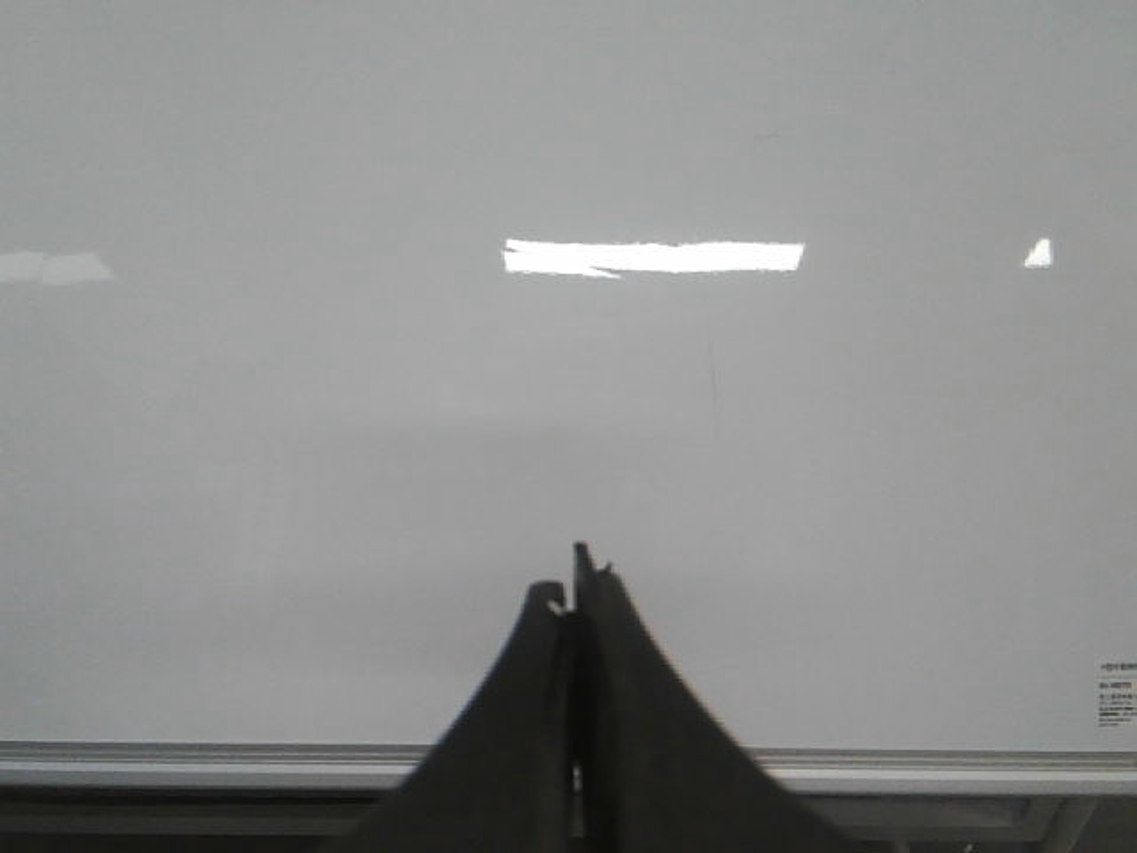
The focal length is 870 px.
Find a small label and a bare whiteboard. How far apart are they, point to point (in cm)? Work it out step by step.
Small label: pixel (1118, 690), depth ≈ 36.6 cm
Bare whiteboard: pixel (357, 500), depth ≈ 36.3 cm
Gap in the image plane ≈ 32.5 cm
Depth gap = 36.6 - 36.3 = 0.3 cm
Distance = √(gap in the image plane² + depth gap²) = √(32.5² + 0.3²) = 32.5 cm
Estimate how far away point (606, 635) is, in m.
0.095
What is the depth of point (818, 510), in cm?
36.0
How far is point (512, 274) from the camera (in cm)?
35.2
